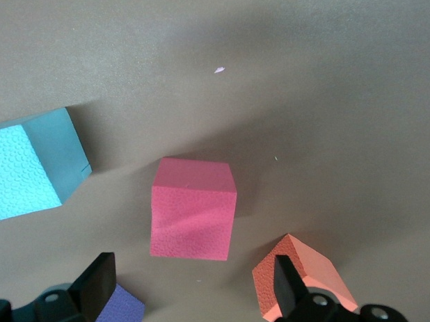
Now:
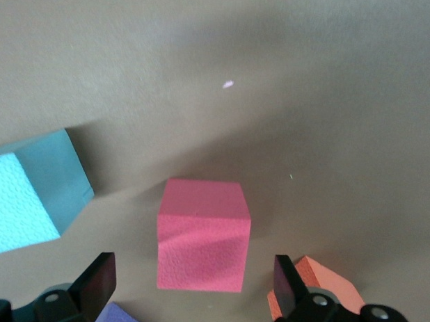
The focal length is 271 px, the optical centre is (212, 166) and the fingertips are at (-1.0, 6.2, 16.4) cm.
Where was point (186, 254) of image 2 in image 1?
[177, 223]
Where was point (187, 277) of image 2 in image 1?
[178, 245]
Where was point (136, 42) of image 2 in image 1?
[134, 27]
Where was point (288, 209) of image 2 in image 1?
[272, 189]
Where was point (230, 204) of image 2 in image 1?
[219, 180]
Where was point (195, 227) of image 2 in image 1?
[186, 199]
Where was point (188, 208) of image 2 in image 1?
[180, 182]
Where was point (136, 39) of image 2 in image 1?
[135, 25]
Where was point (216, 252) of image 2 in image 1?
[205, 222]
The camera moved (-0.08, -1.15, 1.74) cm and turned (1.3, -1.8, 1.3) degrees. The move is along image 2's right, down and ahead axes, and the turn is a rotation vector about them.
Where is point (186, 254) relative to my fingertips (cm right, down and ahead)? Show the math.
In image 1: (177, 223)
Lens distortion: small
Corrected for the turn = (177, 223) rotated by (-1.3, 1.8, -1.3) degrees = (187, 230)
Shift in y = 230 - 254 = -24 px
Pixels from centre = 230 - 166 = 64 px
Depth = (focal length * move down - pixels from centre * move ahead) / shift = (271 * (-1.15) - 64 * 1.74) / (-24) = (-311.65 - 111.36) / (-24) = -423.01 / (-24) = 17.6 cm
Right of the camera = (x - centre x) * depth / focal length = (186 - 212) * 17.6 / 271 = -1.7 cm
Down from the camera = (y - centre y) * depth / focal length = (254 - 166) * 17.6 / 271 = 5.7 cm
Offset = (right, down, depth) - fingertips = (-1.7, 5.7, 17.6) - (-1.0, 6.2, 16.4) = (-0.7, -0.5, 1.2) cm
Between the fingers? maybe
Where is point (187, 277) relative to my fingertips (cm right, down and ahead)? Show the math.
In image 1: (178, 245)
Lens distortion: small
Corrected for the turn = (178, 245) rotated by (-1.3, 1.8, -1.3) degrees = (188, 252)
Shift in y = 252 - 277 = -25 px
Pixels from centre = 252 - 166 = 86 px
Depth = (focal length * move down - pixels from centre * move ahead) / shift = (271 * (-1.15) - 86 * 1.74) / (-25) = (-311.65 - 149.64) / (-25) = -461.29 / (-25) = 18.5 cm
Right of the camera = (x - centre x) * depth / focal length = (187 - 212) * 18.5 / 271 = -1.7 cm
Down from the camera = (y - centre y) * depth / focal length = (277 - 166) * 18.5 / 271 = 7.6 cm
Offset = (right, down, depth) - fingertips = (-1.7, 7.6, 18.5) - (-1.0, 6.2, 16.4) = (-0.7, 1.4, 2.1) cm
Between the fingers? no
